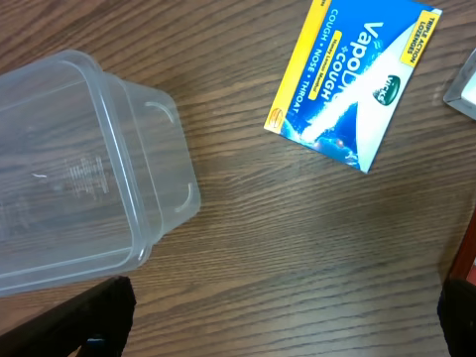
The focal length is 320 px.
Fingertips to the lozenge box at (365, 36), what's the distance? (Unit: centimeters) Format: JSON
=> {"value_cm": 17.8}
